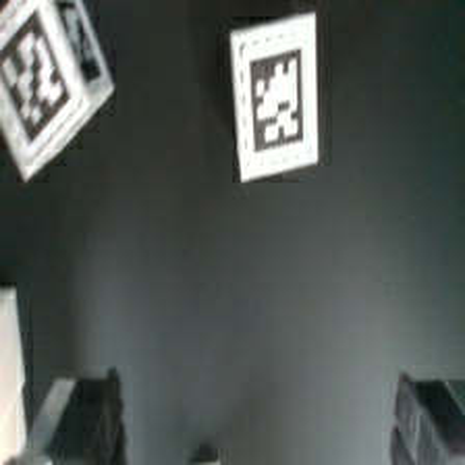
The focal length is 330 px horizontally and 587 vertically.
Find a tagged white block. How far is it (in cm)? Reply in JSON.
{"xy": [275, 84], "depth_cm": 12.5}
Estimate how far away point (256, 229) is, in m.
0.17
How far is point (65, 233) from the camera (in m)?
0.16
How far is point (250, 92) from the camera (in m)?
0.13
